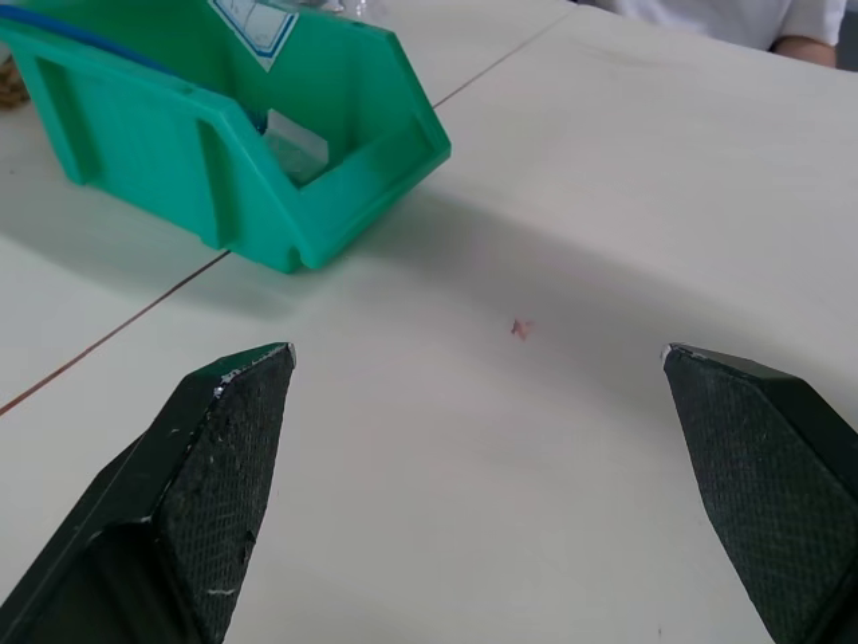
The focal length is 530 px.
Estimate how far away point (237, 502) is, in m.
0.074
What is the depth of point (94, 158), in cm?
25.1
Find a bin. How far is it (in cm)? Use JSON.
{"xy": [241, 149], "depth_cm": 18.8}
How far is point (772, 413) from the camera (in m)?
0.071
